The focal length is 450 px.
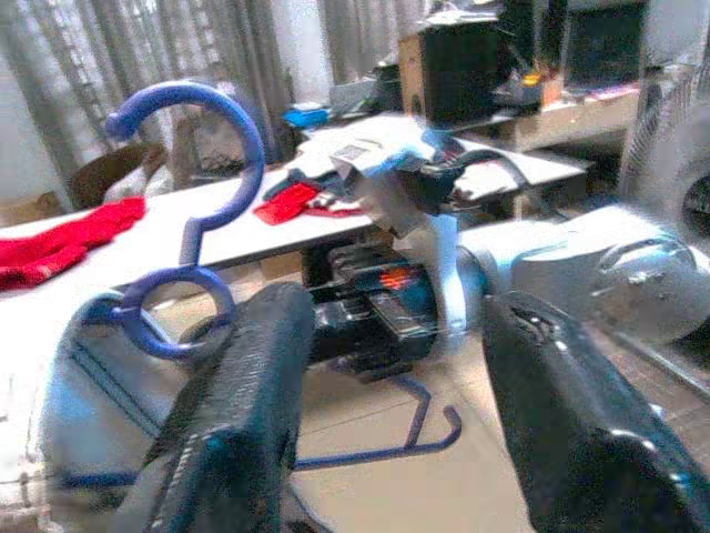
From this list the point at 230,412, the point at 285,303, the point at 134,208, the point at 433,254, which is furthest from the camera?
the point at 134,208

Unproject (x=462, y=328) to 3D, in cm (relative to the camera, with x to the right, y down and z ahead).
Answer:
(4.7, 2.8, 20.5)

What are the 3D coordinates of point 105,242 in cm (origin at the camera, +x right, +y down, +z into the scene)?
(-52.5, -5.1, 93.0)

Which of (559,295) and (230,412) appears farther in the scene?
(559,295)

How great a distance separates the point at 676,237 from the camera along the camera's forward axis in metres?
0.22

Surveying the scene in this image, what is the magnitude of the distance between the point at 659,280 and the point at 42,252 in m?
1.03

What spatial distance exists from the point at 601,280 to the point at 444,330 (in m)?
0.09

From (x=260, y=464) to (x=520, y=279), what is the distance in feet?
0.61

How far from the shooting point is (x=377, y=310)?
19.5cm

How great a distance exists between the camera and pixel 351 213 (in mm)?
885

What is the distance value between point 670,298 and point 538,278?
0.07 m

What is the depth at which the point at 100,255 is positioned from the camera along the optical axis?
0.89m

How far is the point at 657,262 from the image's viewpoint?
0.714 feet

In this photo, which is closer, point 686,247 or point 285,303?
point 285,303

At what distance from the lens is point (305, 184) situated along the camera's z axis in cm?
96.3

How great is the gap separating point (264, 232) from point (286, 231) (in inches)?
1.74

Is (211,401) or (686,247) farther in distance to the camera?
(686,247)

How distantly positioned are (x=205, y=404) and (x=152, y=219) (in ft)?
3.33

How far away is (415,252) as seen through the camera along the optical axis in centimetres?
21.1

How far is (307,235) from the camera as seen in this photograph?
2.750 feet

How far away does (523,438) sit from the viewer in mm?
75

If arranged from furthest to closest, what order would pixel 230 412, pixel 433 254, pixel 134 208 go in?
pixel 134 208 → pixel 433 254 → pixel 230 412

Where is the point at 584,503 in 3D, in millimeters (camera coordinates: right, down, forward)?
(32, 33, 63)
